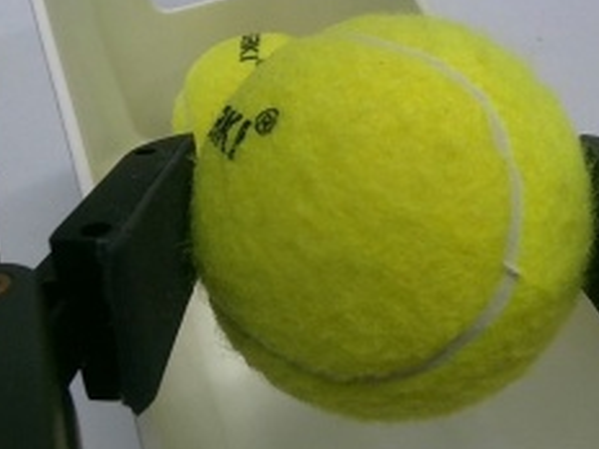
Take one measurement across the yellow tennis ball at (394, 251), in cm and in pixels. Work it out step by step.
Real size ≈ 5.6 cm
Edges: (383, 13), (402, 418)
Apparent size = √((402 - 383)² + (418 - 13)²) = 405 px
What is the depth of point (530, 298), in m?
0.068
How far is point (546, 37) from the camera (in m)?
0.273
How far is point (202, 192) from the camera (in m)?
0.076
